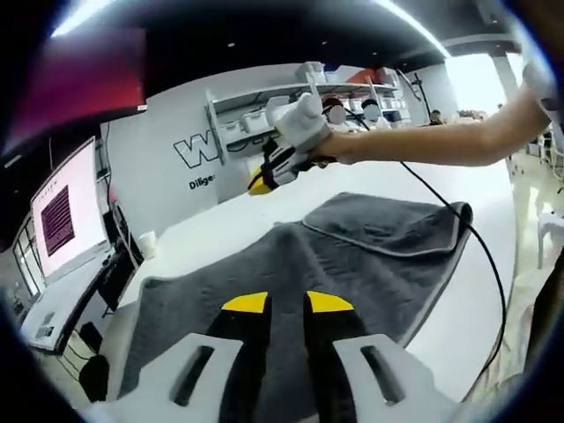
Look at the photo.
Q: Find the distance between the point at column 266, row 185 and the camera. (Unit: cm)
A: 31.2 centimetres
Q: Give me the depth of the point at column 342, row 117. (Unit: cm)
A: 154.6 centimetres
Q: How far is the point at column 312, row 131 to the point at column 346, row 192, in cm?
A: 28.4 centimetres
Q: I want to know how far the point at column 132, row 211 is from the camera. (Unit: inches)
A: 77.9 inches
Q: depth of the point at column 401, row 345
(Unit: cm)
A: 10.5 centimetres
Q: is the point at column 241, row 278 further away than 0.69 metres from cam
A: nope
